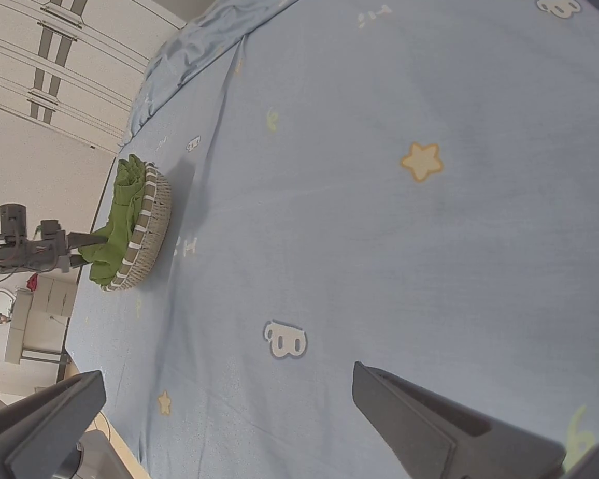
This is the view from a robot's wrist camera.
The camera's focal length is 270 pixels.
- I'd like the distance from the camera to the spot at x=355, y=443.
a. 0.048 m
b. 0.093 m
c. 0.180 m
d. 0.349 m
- c
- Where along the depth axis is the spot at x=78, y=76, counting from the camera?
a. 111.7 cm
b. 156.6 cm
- a
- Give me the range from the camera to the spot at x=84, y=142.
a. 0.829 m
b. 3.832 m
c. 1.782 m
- c
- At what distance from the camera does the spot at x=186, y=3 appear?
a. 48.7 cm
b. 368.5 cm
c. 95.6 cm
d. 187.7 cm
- c
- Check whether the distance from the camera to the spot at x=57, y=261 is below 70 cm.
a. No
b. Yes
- b
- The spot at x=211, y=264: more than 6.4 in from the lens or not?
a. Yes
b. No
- a
